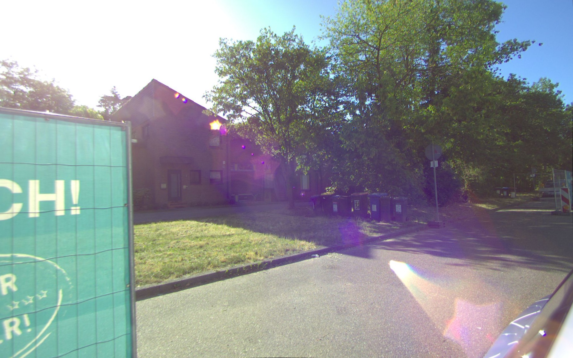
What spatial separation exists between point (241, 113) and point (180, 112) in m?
8.41

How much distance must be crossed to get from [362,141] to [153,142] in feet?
50.0

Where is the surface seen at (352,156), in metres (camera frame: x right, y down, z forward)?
(2.62, -0.70, 11.06)

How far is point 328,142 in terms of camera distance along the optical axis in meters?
12.3

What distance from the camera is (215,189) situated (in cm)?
2332

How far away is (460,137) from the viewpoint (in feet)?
49.9

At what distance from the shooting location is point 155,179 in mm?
20288

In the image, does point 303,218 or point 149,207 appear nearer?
point 303,218

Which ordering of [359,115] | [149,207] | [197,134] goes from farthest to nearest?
[197,134] → [149,207] → [359,115]

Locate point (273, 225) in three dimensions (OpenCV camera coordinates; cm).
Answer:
(-33, 171, 1063)

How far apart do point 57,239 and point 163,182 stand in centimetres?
1236

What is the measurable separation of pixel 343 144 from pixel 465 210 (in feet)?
25.9

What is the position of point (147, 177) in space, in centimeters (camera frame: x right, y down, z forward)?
(-973, 17, 2140)

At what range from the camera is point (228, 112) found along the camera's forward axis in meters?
14.4

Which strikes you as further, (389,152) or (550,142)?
(550,142)

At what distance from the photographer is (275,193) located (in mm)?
30244

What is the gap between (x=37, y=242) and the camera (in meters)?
8.11

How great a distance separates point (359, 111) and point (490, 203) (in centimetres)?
1241

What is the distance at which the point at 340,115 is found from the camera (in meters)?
19.9

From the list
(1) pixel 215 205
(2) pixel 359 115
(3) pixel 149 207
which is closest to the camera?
(2) pixel 359 115

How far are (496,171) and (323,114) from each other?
16.2 m

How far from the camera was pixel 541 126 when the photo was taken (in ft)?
97.0
